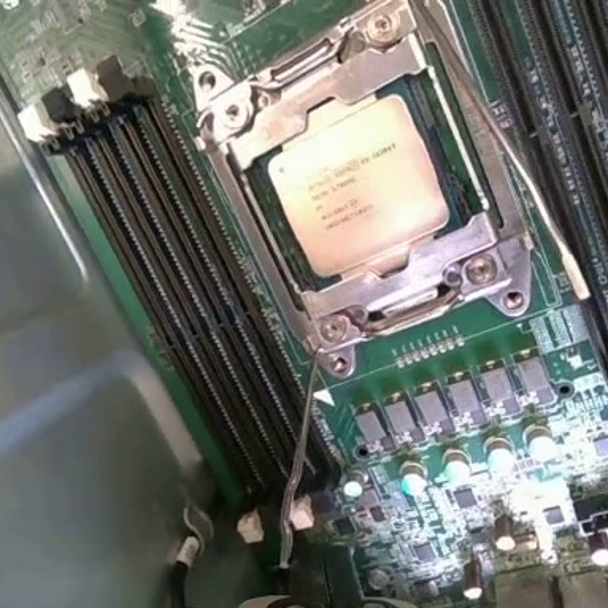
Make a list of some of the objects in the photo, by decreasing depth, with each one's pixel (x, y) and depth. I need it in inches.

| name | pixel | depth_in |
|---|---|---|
| cylindrical capacitor | [472, 572] | 8.5 |
| cylindrical capacitor | [353, 486] | 8.3 |
| cylindrical capacitor | [504, 526] | 8.1 |
| cylindrical capacitor | [413, 475] | 8.0 |
| cylindrical capacitor | [457, 465] | 7.8 |
| black RAM slot | [130, 162] | 7.7 |
| cylindrical capacitor | [500, 453] | 7.5 |
| cylindrical capacitor | [540, 443] | 7.4 |
| metal CPU socket bracket | [240, 123] | 7.0 |

